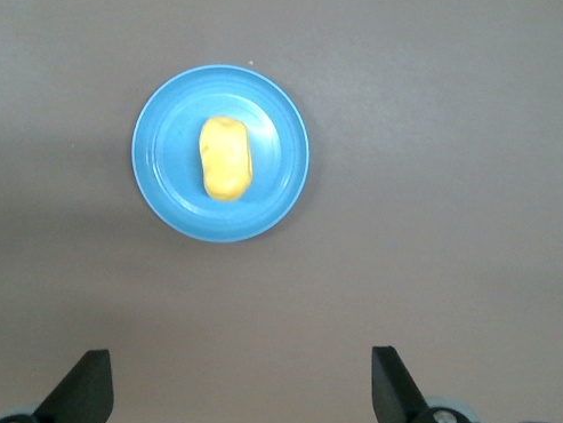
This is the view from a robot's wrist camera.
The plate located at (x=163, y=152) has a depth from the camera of 19.7 inches.
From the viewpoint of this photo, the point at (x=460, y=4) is 19.2 inches away.
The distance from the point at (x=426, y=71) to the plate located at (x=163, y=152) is 12.4 inches.
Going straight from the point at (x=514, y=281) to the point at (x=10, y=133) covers 24.8 inches.
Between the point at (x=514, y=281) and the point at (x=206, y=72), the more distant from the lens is the point at (x=514, y=281).
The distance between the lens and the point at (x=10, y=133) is 19.6 inches.
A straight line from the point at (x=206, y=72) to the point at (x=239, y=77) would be 1.4 inches long.
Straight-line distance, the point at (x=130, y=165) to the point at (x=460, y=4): 16.4 inches.
